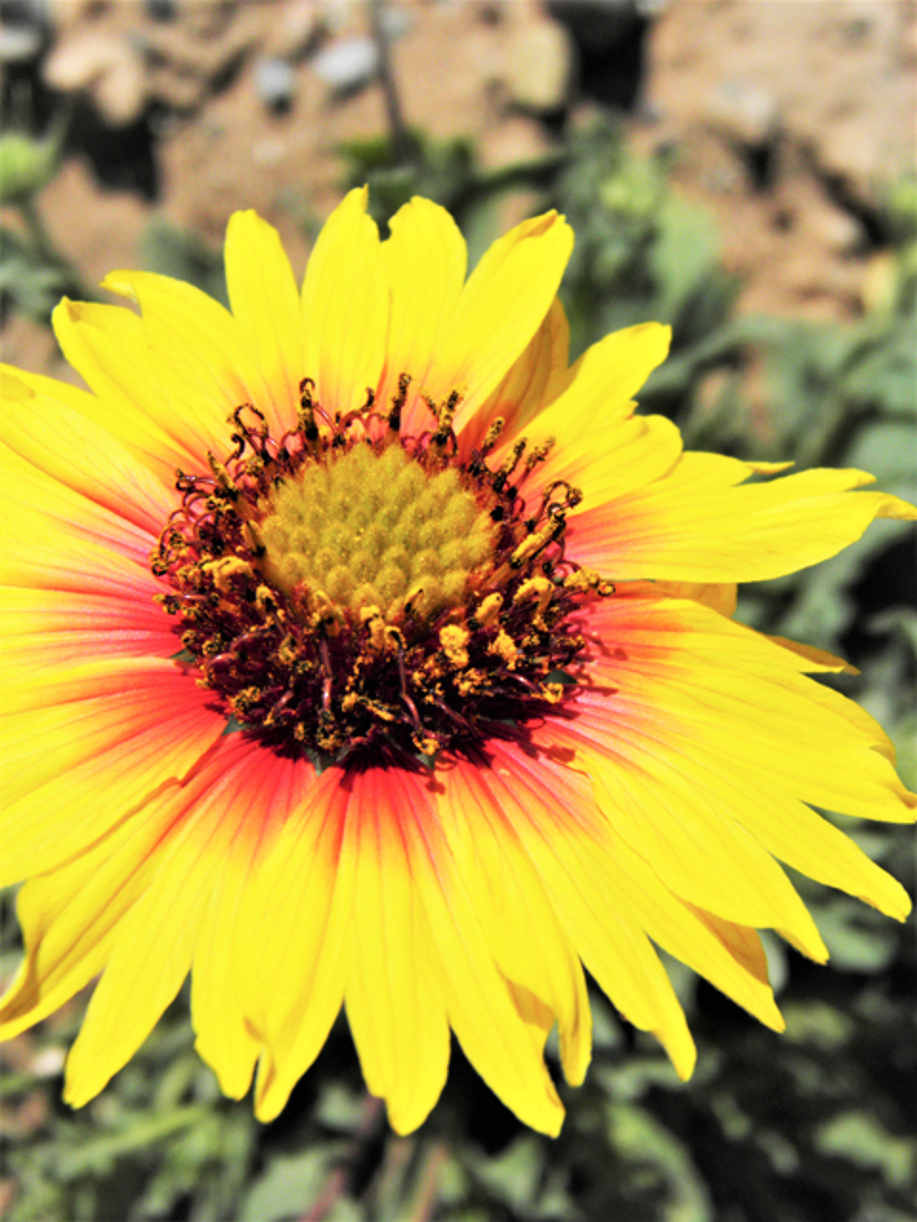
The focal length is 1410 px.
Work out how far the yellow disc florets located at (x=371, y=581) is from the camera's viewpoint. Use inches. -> ~3.8 in
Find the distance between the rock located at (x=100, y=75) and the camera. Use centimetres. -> ~20.2 cm
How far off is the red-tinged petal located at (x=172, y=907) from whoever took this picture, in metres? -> ~0.087 m
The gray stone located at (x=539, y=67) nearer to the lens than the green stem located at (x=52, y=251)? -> no
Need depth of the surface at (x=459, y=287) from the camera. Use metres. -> ~0.105 m
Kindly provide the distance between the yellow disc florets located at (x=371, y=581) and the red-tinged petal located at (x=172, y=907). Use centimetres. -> ~2.5 cm
